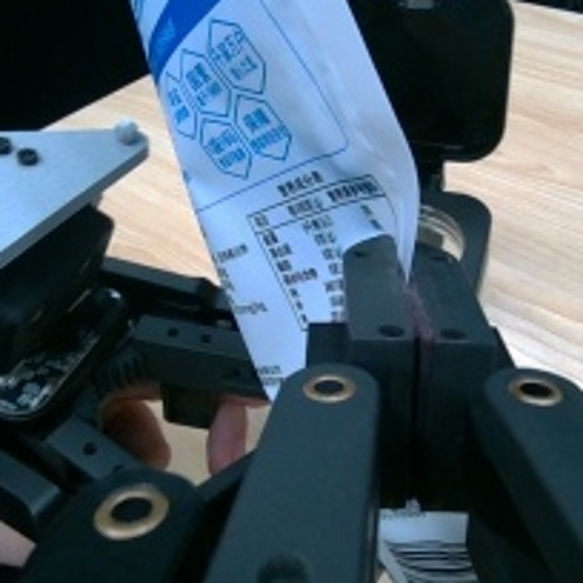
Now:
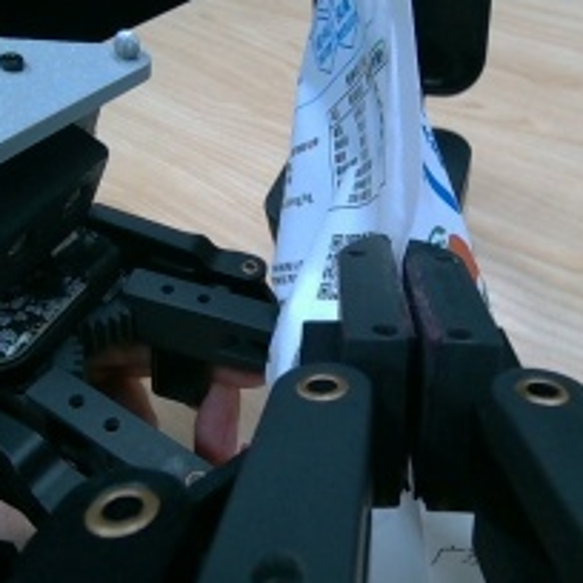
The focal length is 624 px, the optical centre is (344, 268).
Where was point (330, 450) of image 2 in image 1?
on the gripper
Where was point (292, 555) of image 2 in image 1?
on the gripper
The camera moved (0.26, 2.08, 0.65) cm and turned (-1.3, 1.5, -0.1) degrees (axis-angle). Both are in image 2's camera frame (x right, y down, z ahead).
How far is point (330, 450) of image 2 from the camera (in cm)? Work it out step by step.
Match in image 1: it moves with the camera, so can't triangulate
Estimated depth ~ 6.1 cm
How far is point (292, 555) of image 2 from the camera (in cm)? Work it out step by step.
Match in image 1: it moves with the camera, so can't triangulate
Estimated depth ~ 4.9 cm
